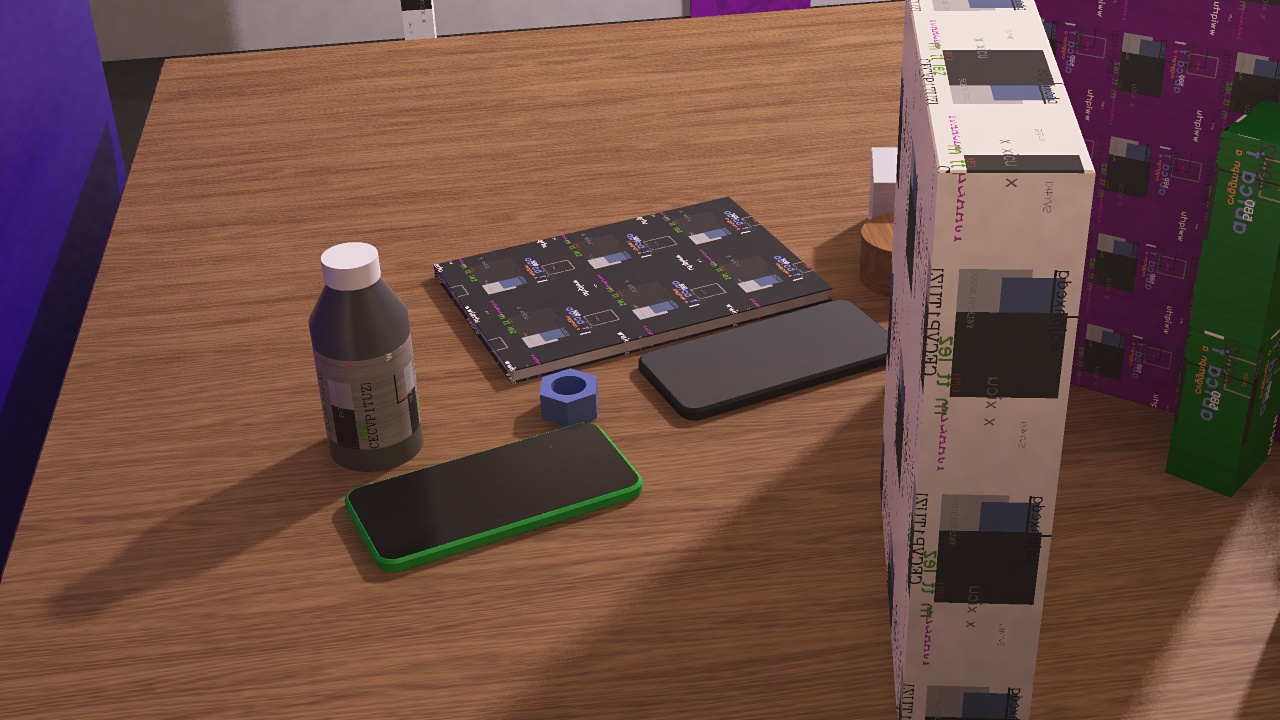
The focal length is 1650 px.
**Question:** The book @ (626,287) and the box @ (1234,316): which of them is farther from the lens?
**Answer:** book

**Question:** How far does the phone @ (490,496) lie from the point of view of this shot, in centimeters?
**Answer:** 88.0

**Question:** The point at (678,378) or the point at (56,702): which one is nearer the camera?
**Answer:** point at (56,702)

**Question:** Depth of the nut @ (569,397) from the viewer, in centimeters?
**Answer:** 94.4

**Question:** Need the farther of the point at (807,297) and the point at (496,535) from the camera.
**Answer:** point at (807,297)

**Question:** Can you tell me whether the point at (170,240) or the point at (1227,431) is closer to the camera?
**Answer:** point at (1227,431)

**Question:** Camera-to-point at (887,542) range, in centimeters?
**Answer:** 82.2

